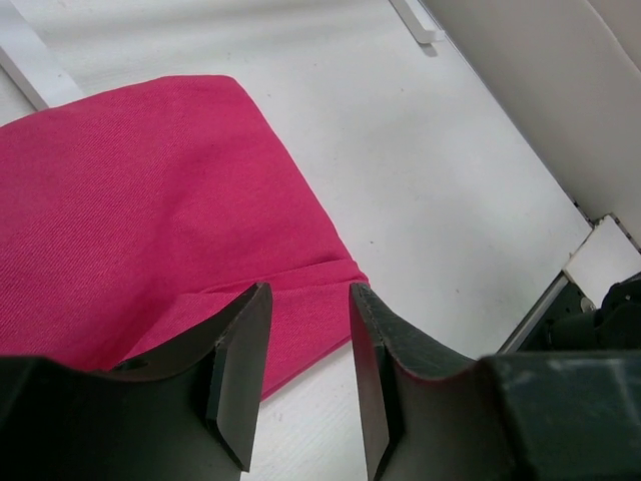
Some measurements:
**Question:** Camera distance of the surface at (602, 275) (millimeters)?
**Answer:** The camera is 533 mm from the surface at (602, 275).

**Question:** Camera distance of the surface at (568, 46) (millimeters)?
**Answer:** The camera is 557 mm from the surface at (568, 46).

**Question:** Camera distance of the surface at (539, 149) (millimeters)?
**Answer:** The camera is 635 mm from the surface at (539, 149).

**Question:** Camera distance of the surface at (624, 21) (millimeters)?
**Answer:** The camera is 507 mm from the surface at (624, 21).

**Question:** Camera distance of the surface at (405, 107) (millimeters)?
**Answer:** The camera is 492 mm from the surface at (405, 107).

